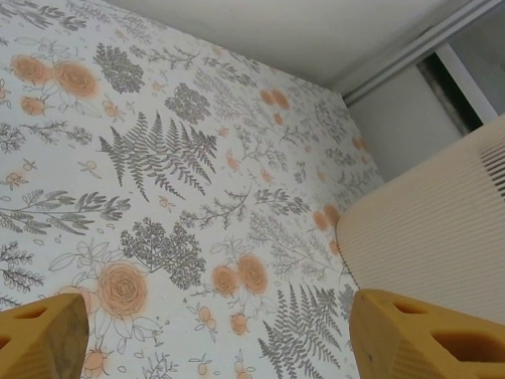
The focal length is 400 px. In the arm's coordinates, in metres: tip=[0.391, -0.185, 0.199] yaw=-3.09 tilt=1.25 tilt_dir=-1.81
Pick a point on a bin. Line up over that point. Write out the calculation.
Bin: at (457, 213)
Where the gripper would land: below the picture
Offset right in the picture ~ 0.391 m
Offset up in the picture ~ 0.209 m
Picture right, in the arm's axes = (cos(yaw), sin(yaw)) = (cos(-3.09), sin(-3.09)) = (-0.999, -0.052)
Picture up, in the arm's axes = (-sin(yaw), cos(yaw)) = (0.052, -0.999)
Move = offset right * picture right + offset up * picture up = 0.391 * (-0.999, -0.052) + 0.209 * (0.052, -0.999) = (-0.380, -0.229) m
Goal = tip + move = (0.391, -0.185) + (-0.380, -0.229) = (0.011, -0.414) m
Distance to move = sqrt((-0.380)**2 + (-0.229)**2) = 0.444 m
Lined up before moving (within 0.02 m)? 0.444 >= 0.02, so no
